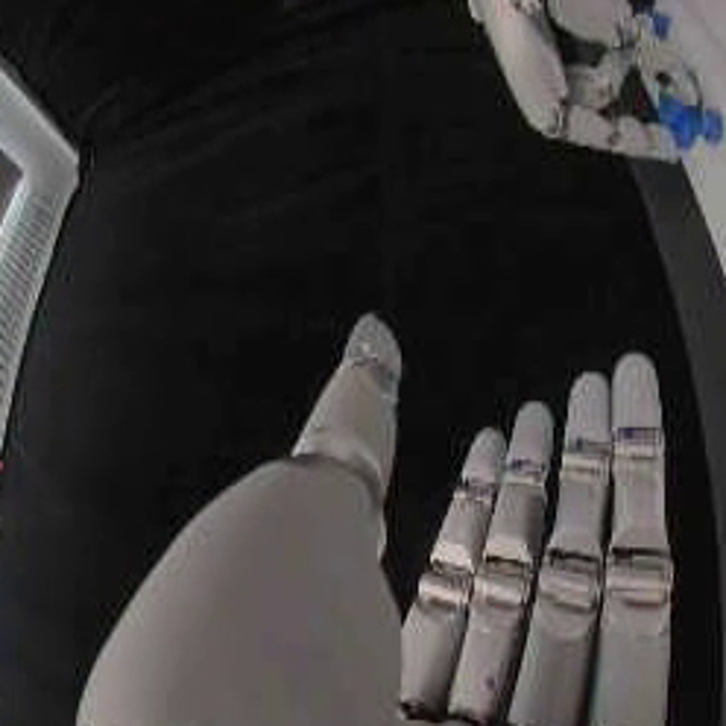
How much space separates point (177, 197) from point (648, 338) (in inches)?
49.35

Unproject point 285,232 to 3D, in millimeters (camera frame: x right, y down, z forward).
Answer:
(-179, -251, 934)

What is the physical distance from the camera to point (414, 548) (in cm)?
58.0

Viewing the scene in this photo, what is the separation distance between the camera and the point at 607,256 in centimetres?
68.7

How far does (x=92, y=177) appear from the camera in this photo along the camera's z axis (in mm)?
1499

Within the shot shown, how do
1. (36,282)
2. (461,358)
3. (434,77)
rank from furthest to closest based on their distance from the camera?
(36,282), (434,77), (461,358)

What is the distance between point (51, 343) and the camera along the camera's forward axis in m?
1.120

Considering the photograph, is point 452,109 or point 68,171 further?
point 68,171

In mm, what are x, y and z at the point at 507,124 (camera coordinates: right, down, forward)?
(338, -472, 890)

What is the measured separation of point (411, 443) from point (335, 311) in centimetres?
27.5

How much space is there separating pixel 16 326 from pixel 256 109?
1.064 metres

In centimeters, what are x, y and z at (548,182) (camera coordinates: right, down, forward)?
(38.7, -32.3, 79.0)

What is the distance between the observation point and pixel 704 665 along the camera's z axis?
1.102 feet

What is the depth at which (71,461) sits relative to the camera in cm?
87.6

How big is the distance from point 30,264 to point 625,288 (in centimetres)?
190.9

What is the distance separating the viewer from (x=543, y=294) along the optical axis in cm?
69.3

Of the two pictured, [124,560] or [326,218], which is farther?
[326,218]

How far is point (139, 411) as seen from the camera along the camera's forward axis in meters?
0.862

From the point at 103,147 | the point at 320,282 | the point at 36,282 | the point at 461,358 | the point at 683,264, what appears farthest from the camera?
the point at 103,147

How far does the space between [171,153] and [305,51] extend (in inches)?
21.16

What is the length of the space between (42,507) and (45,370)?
40.9 cm

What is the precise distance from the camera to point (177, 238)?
106.9 cm

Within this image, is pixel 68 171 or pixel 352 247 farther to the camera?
pixel 68 171
